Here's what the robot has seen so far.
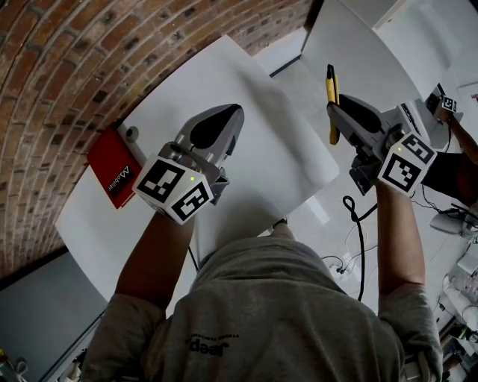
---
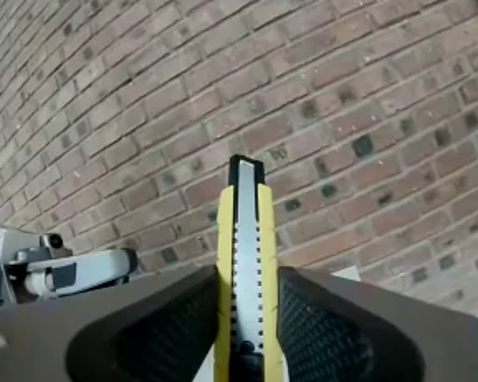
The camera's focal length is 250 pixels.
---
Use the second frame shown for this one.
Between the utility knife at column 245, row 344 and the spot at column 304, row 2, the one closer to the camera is the utility knife at column 245, row 344.
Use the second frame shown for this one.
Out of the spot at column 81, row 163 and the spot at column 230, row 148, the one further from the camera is the spot at column 81, row 163.
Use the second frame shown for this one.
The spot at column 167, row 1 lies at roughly 0.480 m from the camera.
